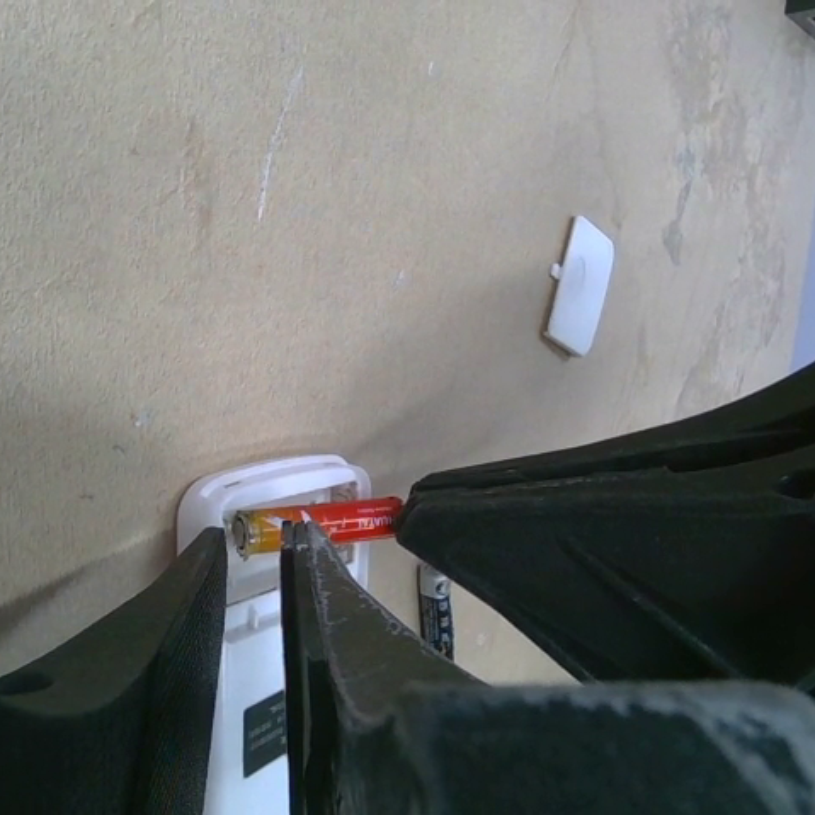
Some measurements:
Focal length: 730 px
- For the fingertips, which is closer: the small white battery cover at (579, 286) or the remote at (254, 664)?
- Measured against the small white battery cover at (579, 286) and the remote at (254, 664), the gripper tips sit closer to the remote.
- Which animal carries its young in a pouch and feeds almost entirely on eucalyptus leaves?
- The koala carries its young in a pouch and eats mostly eucalyptus leaves.
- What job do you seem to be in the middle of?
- Changing a remote's batteries
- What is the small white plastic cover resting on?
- The small white cover is lying on the worn tan surface.
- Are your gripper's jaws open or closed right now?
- Open
